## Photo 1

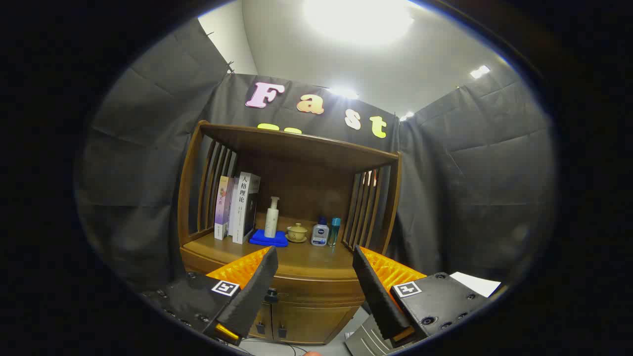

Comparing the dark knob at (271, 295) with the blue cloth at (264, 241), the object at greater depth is the blue cloth.
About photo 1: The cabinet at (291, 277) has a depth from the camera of 328mm.
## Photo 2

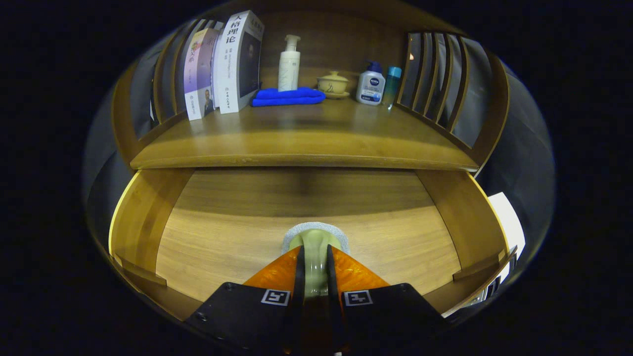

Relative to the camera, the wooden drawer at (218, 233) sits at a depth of 184mm.
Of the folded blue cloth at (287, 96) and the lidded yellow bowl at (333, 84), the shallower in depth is the folded blue cloth.
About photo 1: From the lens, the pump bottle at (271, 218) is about 568mm away.
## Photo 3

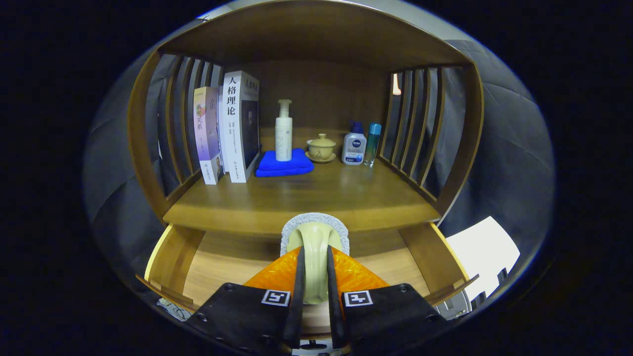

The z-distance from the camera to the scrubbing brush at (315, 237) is 146mm.
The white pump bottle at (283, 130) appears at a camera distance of 368mm.
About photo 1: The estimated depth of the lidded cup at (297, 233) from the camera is 586mm.
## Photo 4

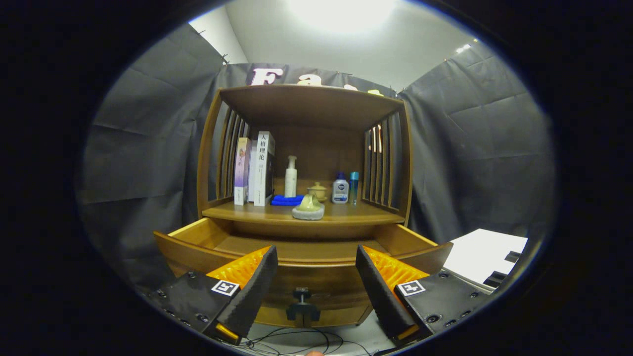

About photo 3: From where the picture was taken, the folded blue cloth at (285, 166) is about 366mm away.
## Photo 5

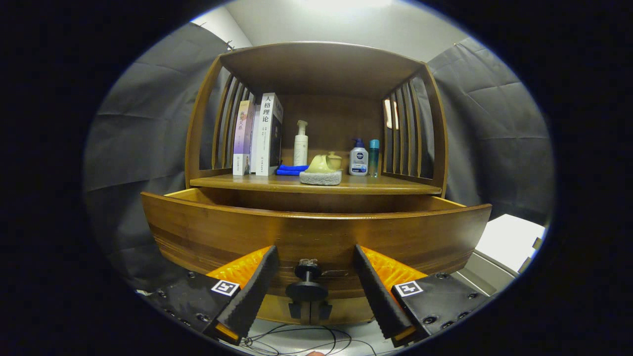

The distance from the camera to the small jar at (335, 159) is 513mm.
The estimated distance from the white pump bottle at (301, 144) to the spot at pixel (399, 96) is 387mm.
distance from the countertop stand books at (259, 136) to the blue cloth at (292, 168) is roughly 139mm
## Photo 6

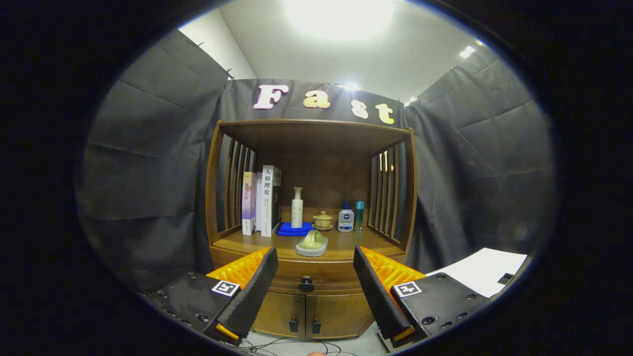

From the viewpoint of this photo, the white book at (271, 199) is 505mm away.
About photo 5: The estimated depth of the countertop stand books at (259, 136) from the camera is 393mm.
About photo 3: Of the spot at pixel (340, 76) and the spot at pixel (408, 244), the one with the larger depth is the spot at pixel (340, 76).
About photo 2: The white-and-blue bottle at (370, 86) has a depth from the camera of 296mm.
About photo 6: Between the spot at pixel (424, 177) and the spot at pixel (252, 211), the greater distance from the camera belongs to the spot at pixel (424, 177).
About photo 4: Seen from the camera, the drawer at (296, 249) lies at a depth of 420mm.
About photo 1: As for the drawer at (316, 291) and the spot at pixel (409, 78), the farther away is the spot at pixel (409, 78).
